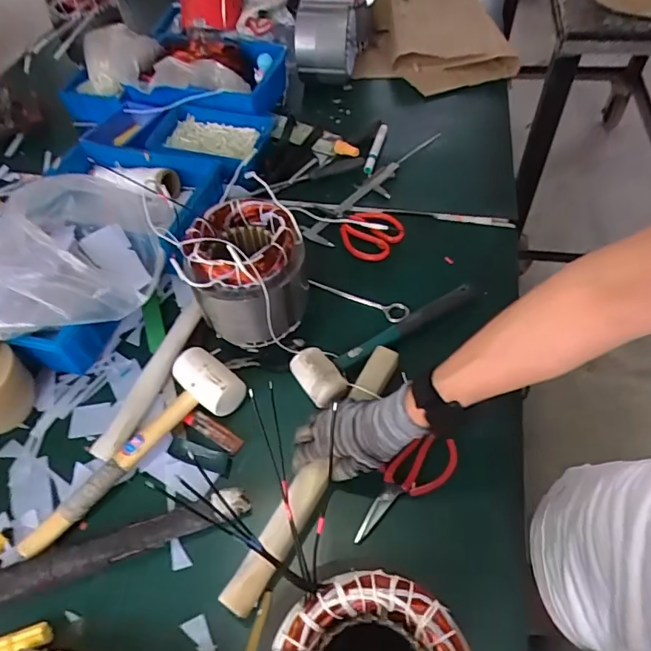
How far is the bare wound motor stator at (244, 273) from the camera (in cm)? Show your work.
Opposite edges: (246, 198), (247, 349)
Physical span: about 19.7 cm
Span in the image = sqrt((247 - 246)^2 + (349 - 198)^2) = 151 px
Focal length: about 490 px
Distance from the camera = focal length * physical span / span in the image = 490 * 19.7 / 151 = 63.9 cm
